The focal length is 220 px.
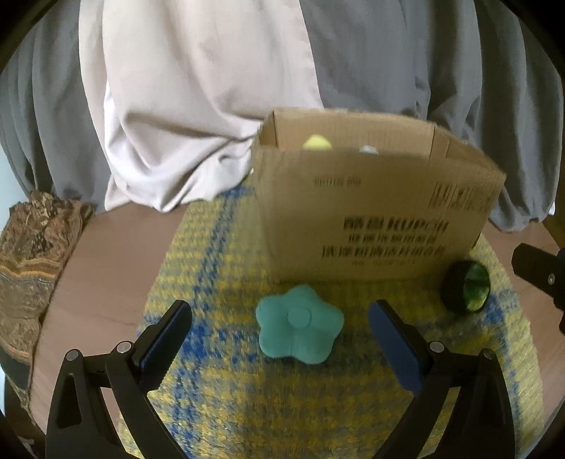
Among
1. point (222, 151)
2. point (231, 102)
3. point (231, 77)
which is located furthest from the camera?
point (222, 151)

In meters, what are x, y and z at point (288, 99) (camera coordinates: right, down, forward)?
(0.012, -0.255, 0.341)

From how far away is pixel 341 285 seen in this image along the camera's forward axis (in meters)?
0.227

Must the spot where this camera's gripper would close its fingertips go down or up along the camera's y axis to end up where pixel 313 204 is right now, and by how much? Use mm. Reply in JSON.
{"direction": "up", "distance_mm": 59}

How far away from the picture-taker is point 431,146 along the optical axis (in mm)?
233

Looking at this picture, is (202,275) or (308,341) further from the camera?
(202,275)

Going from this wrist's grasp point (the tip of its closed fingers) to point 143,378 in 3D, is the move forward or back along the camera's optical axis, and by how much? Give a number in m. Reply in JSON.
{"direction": "back", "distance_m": 0.077}

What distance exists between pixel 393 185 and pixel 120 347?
0.589 feet

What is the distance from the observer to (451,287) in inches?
6.72

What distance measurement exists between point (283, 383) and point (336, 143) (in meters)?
0.271

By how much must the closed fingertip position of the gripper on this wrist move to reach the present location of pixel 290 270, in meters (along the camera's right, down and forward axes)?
(0.009, -0.003, 0.084)

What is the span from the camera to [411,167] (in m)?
0.124

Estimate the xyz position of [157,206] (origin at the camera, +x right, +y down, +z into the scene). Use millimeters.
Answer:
(-221, -59, 342)

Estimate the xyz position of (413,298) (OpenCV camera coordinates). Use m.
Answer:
(0.146, 0.066, 0.203)

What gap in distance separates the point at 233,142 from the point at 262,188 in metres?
0.303

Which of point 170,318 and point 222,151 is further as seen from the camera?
point 222,151

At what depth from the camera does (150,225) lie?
34.1cm

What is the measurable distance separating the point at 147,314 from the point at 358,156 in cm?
26.5

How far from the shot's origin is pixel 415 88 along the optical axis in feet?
0.880

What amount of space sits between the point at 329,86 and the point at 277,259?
0.351 m

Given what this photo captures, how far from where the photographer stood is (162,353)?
7.1cm

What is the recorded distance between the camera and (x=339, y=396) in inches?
5.71

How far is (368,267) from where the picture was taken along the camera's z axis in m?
0.203

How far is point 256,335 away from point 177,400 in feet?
0.344

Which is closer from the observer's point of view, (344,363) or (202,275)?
(344,363)

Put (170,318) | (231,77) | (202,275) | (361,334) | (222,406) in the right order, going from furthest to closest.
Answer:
(231,77)
(202,275)
(361,334)
(222,406)
(170,318)

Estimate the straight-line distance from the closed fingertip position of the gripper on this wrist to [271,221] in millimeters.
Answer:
63
